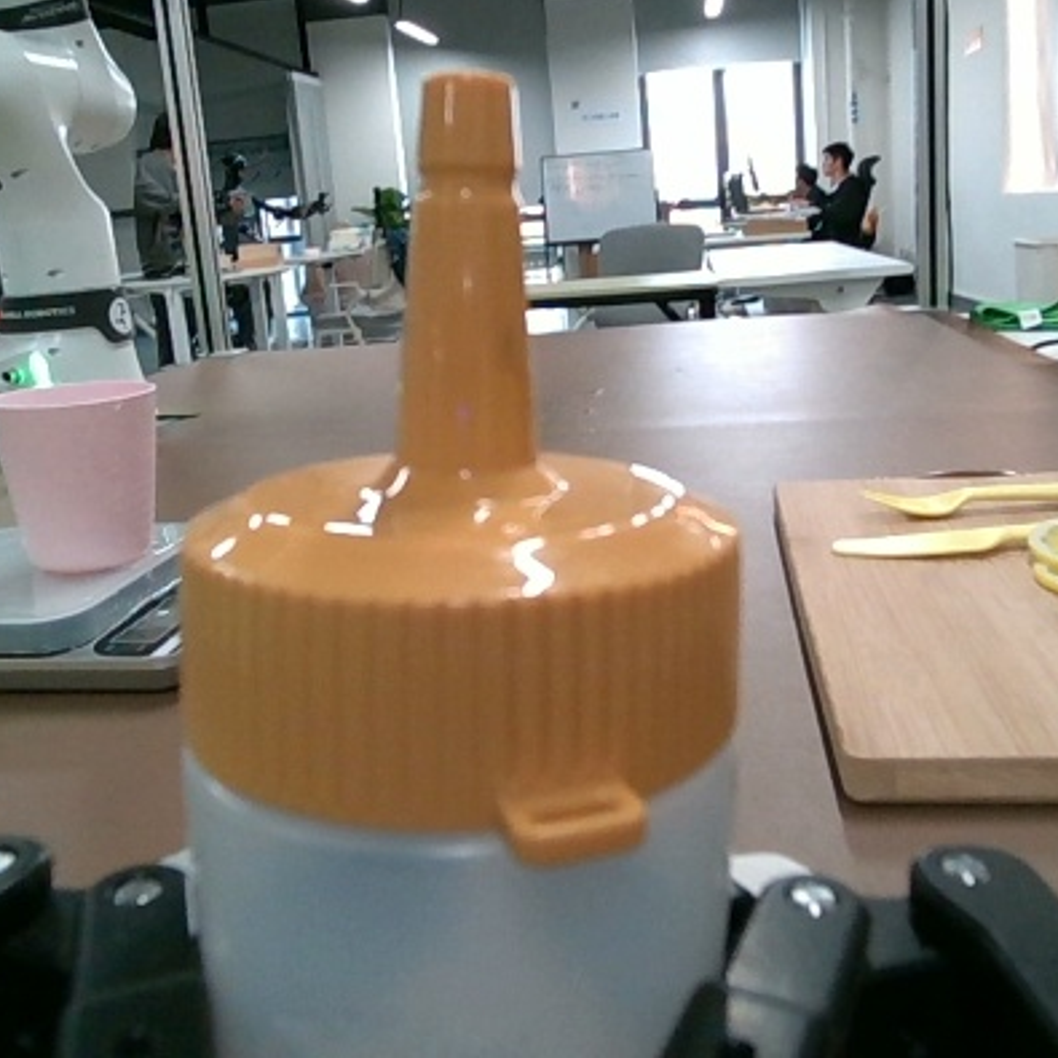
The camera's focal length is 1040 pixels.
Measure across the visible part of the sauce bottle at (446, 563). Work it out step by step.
Physical size ≈ 4.6 cm
Edge pixels: (186, 563), (737, 563)
Size in the image = 737 − 186 = 551 px
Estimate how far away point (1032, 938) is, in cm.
9.3
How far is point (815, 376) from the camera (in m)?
1.11
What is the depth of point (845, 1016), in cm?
9.4
